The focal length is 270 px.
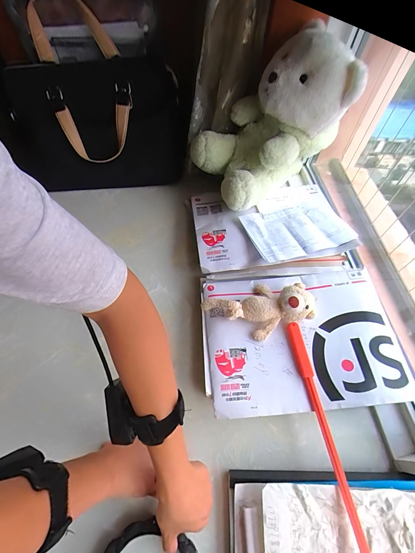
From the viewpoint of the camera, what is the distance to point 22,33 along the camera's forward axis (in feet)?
1.878

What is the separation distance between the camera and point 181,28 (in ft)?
1.774

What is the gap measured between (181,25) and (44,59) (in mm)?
319

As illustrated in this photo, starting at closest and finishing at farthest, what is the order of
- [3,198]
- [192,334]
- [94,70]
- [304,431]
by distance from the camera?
[3,198] → [304,431] → [192,334] → [94,70]

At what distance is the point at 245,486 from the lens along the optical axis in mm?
383

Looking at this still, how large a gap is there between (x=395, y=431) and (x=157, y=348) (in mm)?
428

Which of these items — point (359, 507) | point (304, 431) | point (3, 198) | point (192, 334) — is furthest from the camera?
point (192, 334)

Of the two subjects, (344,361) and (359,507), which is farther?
(344,361)

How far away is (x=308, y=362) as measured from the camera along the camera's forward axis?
44.8cm

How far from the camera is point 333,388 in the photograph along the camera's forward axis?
431 mm

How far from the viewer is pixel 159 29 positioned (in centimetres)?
59.3

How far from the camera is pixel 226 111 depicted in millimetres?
606

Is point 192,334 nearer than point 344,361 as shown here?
No

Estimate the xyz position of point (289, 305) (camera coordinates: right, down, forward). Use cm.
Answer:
(13.8, 4.9, 45.3)

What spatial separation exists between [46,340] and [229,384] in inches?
13.92

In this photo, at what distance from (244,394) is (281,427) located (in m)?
0.097

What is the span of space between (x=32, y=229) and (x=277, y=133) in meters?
0.517

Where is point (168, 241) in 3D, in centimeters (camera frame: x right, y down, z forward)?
(-9.6, -8.5, 65.9)

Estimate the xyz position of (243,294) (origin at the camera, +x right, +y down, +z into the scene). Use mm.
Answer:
(70, 34, 514)

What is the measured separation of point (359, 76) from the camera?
1.323 feet

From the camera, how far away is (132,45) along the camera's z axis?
0.624m

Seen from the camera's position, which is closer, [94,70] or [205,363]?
[205,363]

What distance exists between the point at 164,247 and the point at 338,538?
1.905 ft
